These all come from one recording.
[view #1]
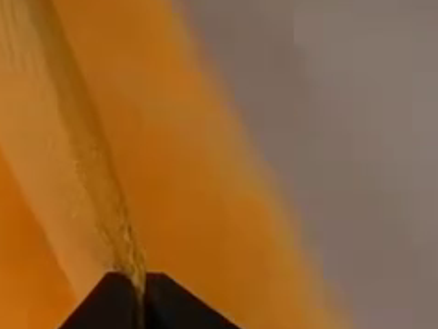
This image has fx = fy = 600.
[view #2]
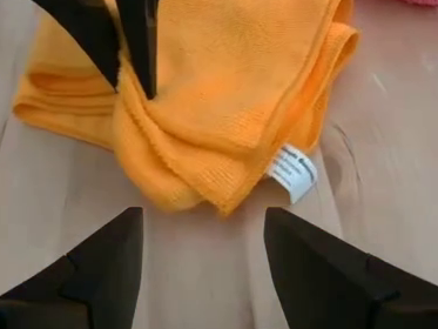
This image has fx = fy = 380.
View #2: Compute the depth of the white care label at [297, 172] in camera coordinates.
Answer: Depth: 0.187 m.
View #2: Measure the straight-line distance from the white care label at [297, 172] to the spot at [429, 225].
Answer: Roughly 0.063 m in a straight line.
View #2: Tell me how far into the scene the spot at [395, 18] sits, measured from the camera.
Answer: 0.252 m or so.
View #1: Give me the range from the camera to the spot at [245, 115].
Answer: It's 0.222 m away.
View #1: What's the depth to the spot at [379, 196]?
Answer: I'd estimate 0.220 m.
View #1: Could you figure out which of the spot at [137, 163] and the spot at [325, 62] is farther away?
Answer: The more distant is the spot at [325, 62].
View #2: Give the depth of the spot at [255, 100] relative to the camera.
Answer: Looks like 0.187 m.
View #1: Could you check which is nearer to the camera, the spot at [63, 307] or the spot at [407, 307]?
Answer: Looks like the spot at [63, 307].
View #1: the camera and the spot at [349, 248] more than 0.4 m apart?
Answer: no
